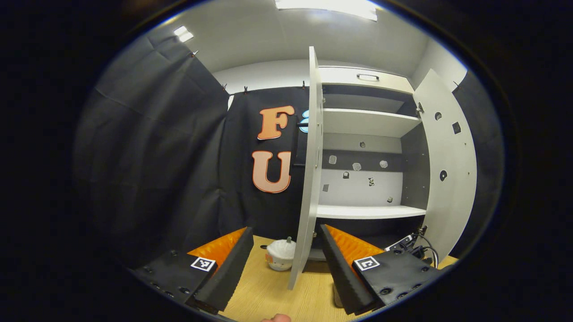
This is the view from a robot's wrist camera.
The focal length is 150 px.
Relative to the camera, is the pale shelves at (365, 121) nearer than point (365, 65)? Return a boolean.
True
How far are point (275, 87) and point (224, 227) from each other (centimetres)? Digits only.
154.3
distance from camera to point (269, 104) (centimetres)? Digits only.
120.4
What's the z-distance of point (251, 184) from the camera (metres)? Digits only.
1.112
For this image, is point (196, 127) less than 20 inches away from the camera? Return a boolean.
False
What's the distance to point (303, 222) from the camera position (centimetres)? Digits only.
25.0
